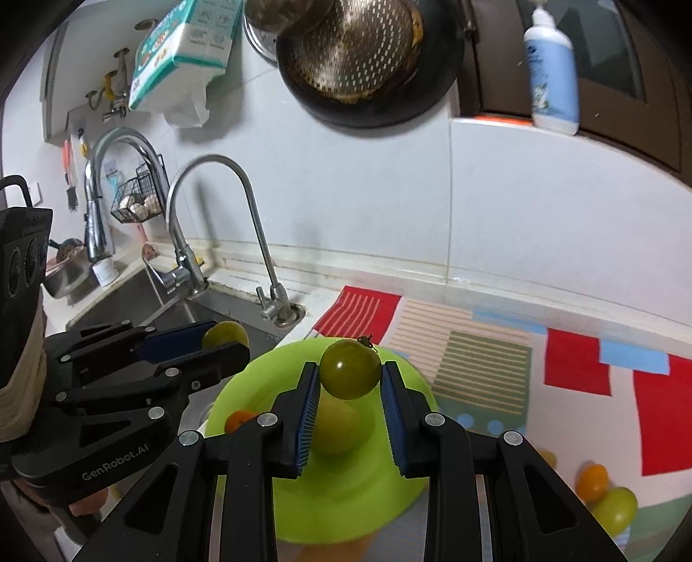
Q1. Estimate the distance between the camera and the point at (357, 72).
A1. About 19.8 cm.

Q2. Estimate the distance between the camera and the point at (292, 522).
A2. About 14.4 cm.

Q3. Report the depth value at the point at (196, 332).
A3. About 14.6 cm.

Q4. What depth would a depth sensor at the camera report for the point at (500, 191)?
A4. About 24.3 cm.

